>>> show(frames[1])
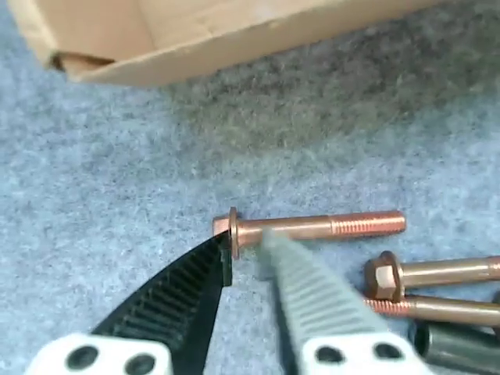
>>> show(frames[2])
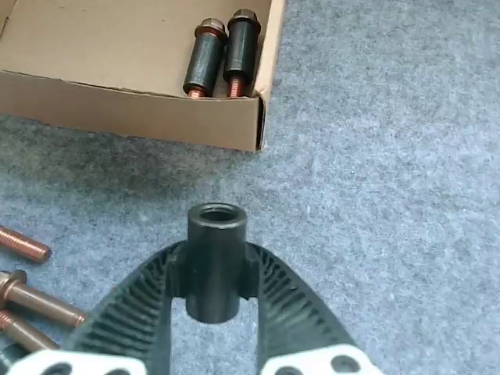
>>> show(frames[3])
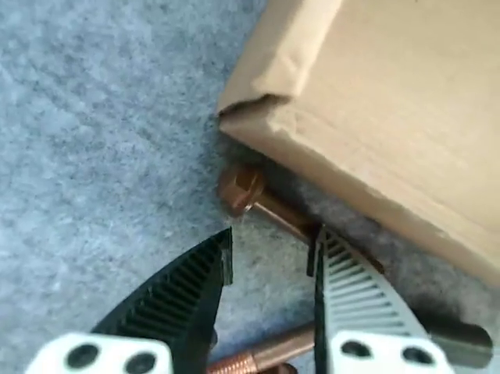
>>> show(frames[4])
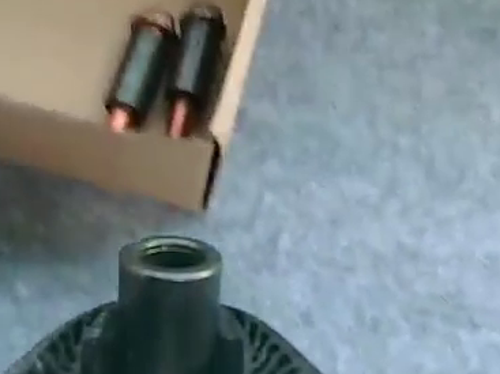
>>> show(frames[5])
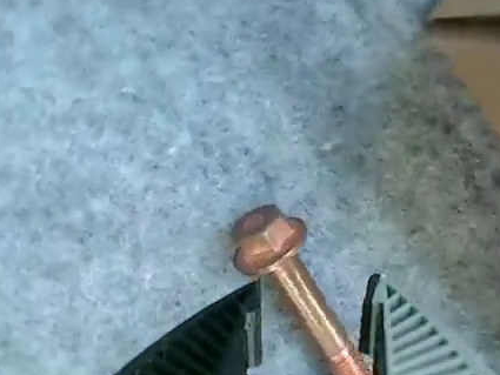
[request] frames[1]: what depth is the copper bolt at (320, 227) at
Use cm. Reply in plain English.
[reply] I'd say 13.6 cm.
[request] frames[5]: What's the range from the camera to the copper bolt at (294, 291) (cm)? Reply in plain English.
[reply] Depth: 13.4 cm.
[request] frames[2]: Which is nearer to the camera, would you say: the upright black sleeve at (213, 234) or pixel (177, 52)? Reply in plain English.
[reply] The upright black sleeve at (213, 234) is nearer.
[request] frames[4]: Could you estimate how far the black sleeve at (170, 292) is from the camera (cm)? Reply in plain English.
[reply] Estimated at 10.8 cm.
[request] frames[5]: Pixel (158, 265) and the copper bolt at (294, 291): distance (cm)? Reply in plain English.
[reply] About 3.6 cm.
